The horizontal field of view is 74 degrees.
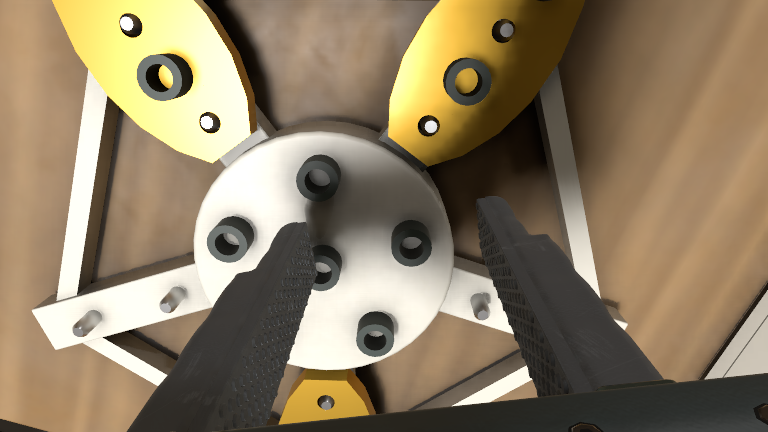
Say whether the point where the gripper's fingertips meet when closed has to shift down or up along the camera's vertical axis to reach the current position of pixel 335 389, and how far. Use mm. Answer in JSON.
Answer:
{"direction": "down", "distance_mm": 82}

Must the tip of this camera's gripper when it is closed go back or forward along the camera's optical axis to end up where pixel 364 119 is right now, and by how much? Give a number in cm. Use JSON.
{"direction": "forward", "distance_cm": 4.1}

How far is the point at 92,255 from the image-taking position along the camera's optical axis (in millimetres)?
268

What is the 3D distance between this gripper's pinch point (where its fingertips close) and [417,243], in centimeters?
3.0

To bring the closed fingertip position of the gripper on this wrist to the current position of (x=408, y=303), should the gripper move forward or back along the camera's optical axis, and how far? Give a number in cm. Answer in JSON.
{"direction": "forward", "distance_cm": 3.9}

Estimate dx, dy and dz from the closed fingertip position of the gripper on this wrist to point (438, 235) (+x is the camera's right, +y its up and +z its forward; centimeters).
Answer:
(2.1, 0.0, 2.6)

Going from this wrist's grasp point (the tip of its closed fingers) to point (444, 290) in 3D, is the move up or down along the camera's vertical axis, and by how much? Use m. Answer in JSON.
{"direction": "down", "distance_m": 0.027}

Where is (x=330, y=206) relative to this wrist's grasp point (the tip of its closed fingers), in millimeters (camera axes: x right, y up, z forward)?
(-29, 13, 22)

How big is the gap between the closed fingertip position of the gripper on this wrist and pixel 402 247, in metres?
0.027

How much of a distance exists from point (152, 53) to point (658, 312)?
286 millimetres

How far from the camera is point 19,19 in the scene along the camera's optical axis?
23.6 centimetres

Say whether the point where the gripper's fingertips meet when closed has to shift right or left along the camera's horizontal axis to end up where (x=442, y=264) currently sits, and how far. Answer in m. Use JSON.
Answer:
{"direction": "right", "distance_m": 0.023}

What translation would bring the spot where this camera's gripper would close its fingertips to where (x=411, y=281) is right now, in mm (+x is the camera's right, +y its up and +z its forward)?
(9, -23, 35)

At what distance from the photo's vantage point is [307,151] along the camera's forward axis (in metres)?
0.222

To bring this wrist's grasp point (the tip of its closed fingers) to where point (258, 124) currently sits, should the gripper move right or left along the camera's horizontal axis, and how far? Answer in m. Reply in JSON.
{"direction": "left", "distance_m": 0.061}

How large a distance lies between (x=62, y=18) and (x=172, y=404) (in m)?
0.179

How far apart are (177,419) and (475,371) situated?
22.6cm

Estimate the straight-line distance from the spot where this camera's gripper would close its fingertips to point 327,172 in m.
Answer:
0.039

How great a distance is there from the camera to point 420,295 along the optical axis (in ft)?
0.804

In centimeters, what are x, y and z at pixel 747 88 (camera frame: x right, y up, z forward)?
(17.3, 6.1, 24.1)
